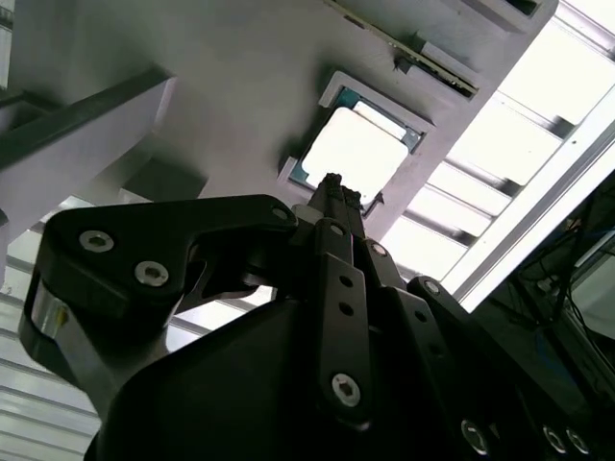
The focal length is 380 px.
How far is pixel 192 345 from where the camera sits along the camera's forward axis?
68mm

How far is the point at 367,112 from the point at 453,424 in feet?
0.480

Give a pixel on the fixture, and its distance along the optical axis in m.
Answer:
(239, 86), 0.190 m

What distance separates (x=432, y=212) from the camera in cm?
23.1

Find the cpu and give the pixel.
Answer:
[360,150]

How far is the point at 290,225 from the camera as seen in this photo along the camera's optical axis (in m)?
0.111

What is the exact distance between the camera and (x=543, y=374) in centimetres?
152.7

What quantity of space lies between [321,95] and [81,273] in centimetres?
15.2

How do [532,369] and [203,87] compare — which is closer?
[203,87]

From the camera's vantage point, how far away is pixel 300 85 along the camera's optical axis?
18.8 centimetres

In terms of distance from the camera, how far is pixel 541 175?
0.704ft

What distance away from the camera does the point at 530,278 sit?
1214 millimetres

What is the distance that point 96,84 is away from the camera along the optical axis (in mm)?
192

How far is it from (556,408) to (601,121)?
17.7cm

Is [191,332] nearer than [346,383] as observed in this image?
No

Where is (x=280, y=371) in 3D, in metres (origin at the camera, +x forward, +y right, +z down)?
(0.069, -0.005, 0.026)

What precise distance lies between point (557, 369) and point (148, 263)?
1855mm

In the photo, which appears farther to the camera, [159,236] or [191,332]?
[191,332]

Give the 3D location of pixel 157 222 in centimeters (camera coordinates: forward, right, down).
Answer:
(8.7, -3.4, -0.1)
